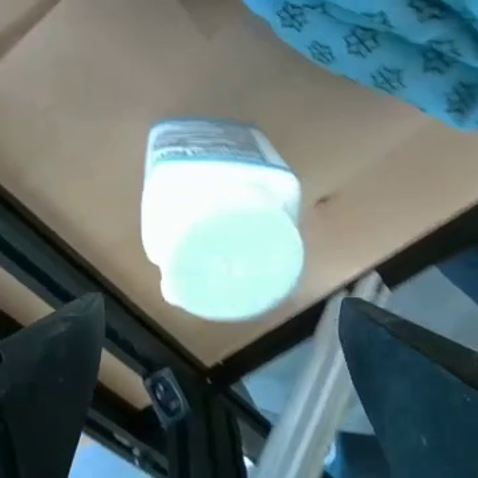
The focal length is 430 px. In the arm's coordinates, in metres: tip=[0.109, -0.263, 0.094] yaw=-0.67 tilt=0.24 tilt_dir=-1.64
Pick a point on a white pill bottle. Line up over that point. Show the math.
White pill bottle: pixel (219, 219)
Going straight down, the gripper lands at: (221, 297)
Error right in the picture ≈ 0.000 m
Error up in the picture ≈ 0.021 m
Picture right, in the arm's axes = (cos(yaw), sin(yaw)) = (cos(-0.67), sin(-0.67)) = (0.784, -0.621)
Picture up, in the arm's axes = (-sin(yaw), cos(yaw)) = (0.621, 0.784)
Move = error right × picture right + error up × picture up = 0.000 × (0.784, -0.621) + 0.021 × (0.621, 0.784) = (0.013, 0.016) m
New position = tip + move = (0.109, -0.263) + (0.013, 0.016) = (0.122, -0.247) m
Distance to move = √(0.013² + 0.016²) = 0.021 m
Lined up before moving (within 0.02 m)? 0.021 ≥ 0.02, so no
